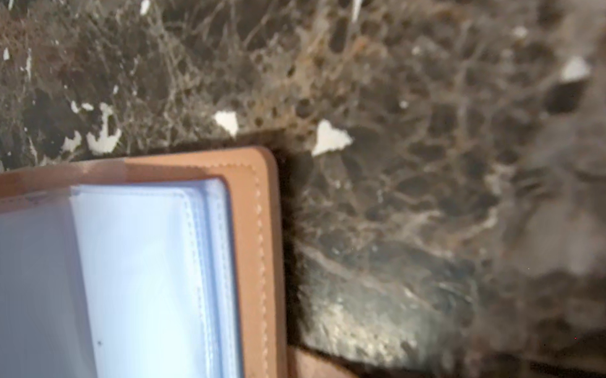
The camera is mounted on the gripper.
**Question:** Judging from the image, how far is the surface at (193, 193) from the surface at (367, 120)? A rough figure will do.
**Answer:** approximately 4 centimeters

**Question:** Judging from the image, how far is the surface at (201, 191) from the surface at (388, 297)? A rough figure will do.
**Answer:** approximately 4 centimeters

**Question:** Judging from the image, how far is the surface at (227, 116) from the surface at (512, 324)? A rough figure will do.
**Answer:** approximately 7 centimeters

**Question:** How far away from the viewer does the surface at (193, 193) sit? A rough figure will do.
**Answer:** approximately 9 centimeters

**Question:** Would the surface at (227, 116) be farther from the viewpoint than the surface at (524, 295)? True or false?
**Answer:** true

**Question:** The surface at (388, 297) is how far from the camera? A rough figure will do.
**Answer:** approximately 8 centimeters

